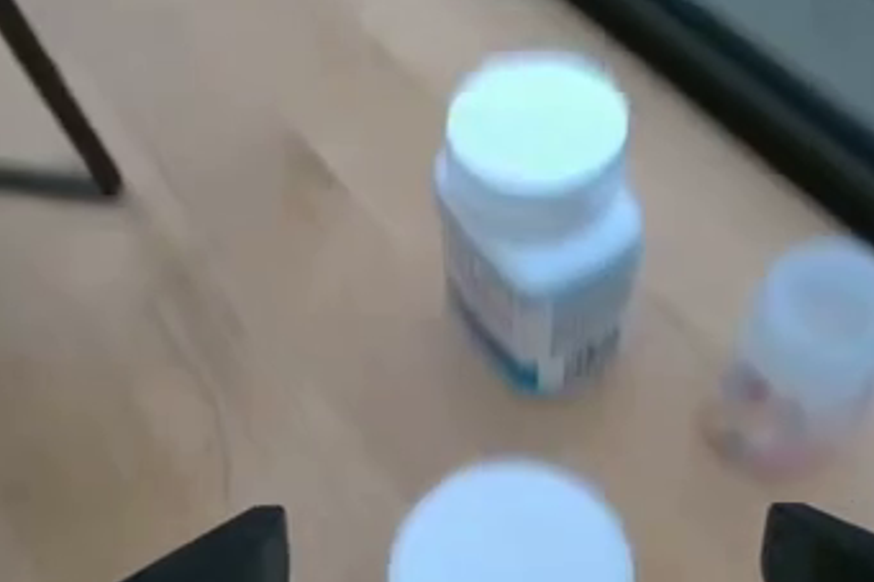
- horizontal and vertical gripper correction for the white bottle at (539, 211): 0.9 centimeters to the right, 3.1 centimeters up
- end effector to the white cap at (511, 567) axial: 3.4 centimeters
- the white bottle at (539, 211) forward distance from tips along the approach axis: 7.9 centimeters
